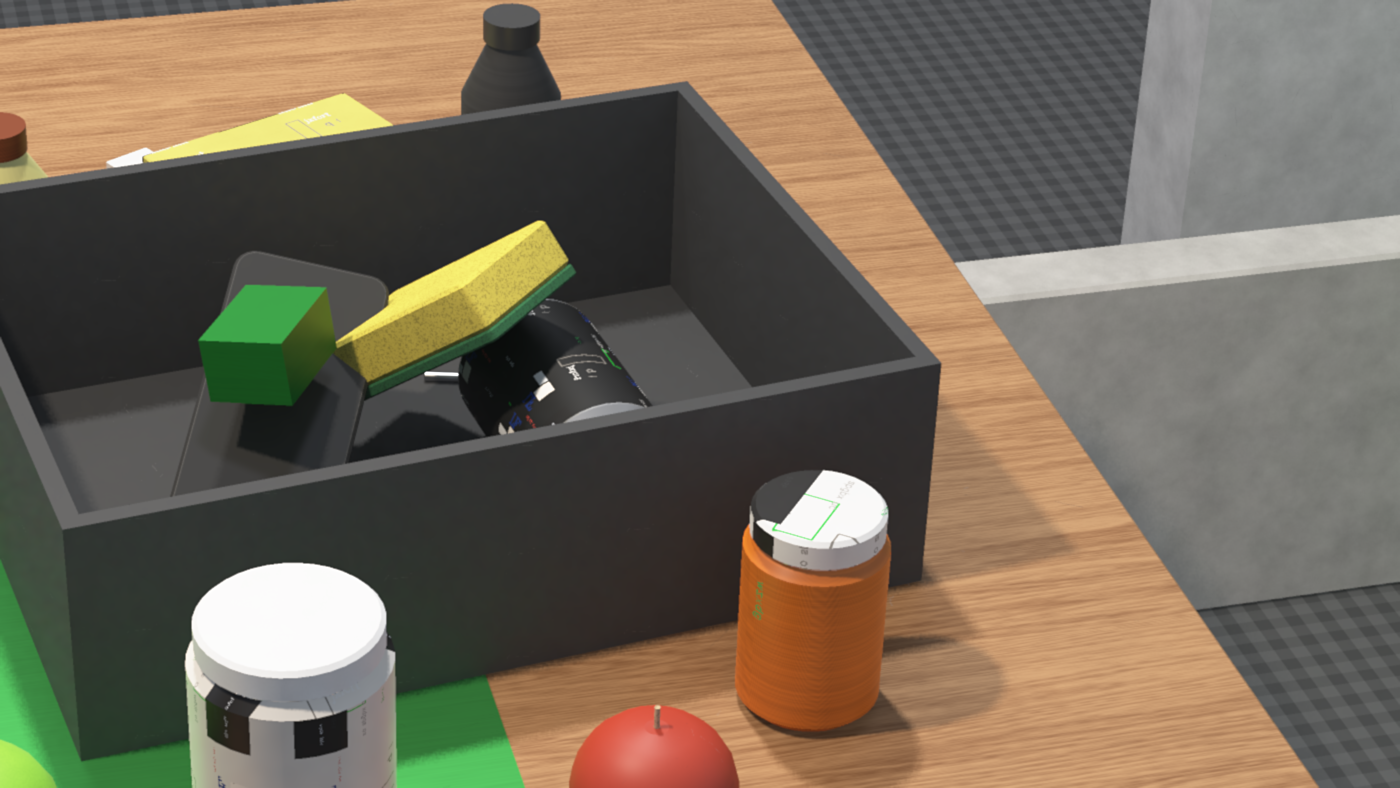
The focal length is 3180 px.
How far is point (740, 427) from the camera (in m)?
1.409
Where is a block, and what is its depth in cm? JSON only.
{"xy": [268, 344], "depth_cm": 144.6}
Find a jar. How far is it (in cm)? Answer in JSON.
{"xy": [291, 682], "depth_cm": 120.8}
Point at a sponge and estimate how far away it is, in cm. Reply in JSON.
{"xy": [456, 309], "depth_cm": 146.7}
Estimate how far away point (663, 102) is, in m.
1.659
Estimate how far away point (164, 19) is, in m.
1.984
